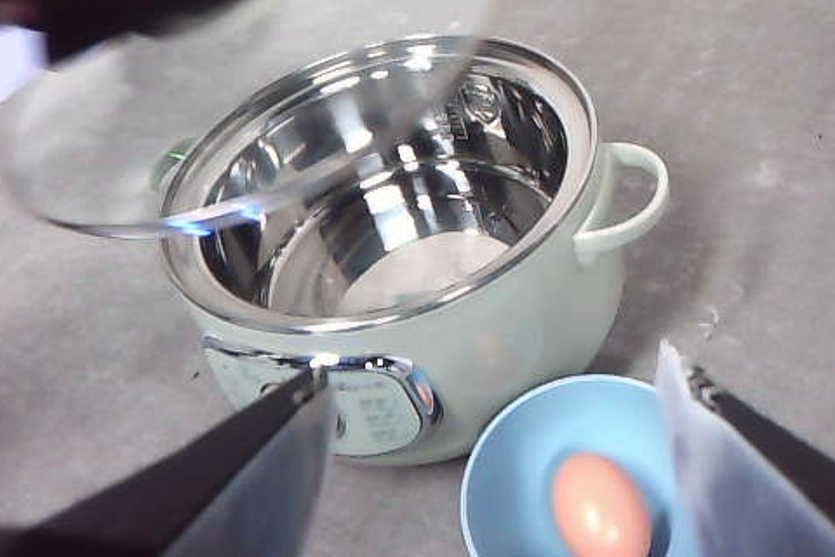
If the end effector travels 4 inches straight along where it's pointed, does it stop short of the steamer at (456, 321)?
(A) No (B) Yes
B

By how much should the gripper move forward to bring its tips level with the blue plate at (515, 469)?
(A) 8.0 inches (B) 5.6 inches (C) 3.9 inches (D) 2.7 inches
A

Suppose you drive the end effector forward by 3 inches. Would you still come up short of the egg at (602, 514)?
(A) Yes (B) No
A

does the tool need to go right to center on the steamer at (456, 321)
(A) No (B) Yes
A

Please give the horizontal and the vertical move that line up the jaws with the blue plate at (515, 469).
(A) 0.3 inches right, then 7.0 inches up (B) 0.3 inches right, then 7.0 inches down
B

How far apart sideways are the gripper tips and the egg at (602, 514), and in what direction?
(A) 1.8 inches left (B) 1.8 inches right
B

